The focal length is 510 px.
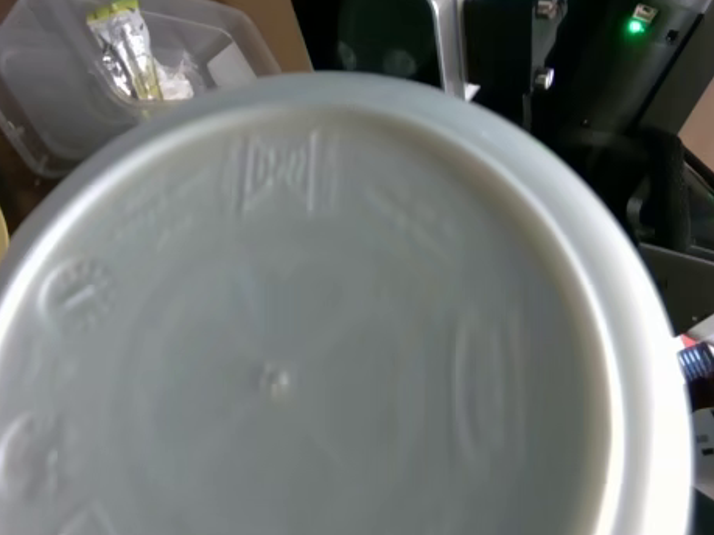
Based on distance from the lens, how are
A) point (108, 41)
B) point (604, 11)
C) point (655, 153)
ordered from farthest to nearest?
point (108, 41) > point (655, 153) > point (604, 11)

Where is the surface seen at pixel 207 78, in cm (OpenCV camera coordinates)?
(-19.7, -25.0, 66.6)

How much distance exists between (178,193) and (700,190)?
8.90 inches

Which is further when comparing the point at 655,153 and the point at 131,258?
the point at 655,153

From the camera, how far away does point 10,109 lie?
40.6cm

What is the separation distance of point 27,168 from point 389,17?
1.282ft

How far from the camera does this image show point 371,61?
0.405ft

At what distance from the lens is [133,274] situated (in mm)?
69

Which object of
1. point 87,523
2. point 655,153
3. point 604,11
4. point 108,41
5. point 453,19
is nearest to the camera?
point 87,523

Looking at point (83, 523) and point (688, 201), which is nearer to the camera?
point (83, 523)

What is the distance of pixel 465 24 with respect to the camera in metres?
0.112

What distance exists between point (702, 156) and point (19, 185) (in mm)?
851

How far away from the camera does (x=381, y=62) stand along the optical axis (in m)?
0.122

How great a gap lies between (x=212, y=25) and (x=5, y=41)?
0.822 feet

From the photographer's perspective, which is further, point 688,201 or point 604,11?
point 688,201

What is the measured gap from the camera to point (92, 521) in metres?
0.056

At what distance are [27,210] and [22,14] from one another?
0.163m

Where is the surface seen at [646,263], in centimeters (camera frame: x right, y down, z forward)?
(11.7, -0.2, 20.2)

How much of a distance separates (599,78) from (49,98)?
44.9cm

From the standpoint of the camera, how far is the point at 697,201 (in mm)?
212

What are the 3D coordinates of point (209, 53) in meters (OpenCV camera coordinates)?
(-0.190, -0.276, 0.650)

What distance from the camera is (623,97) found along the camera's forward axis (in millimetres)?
180

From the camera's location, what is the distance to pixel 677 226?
195 millimetres
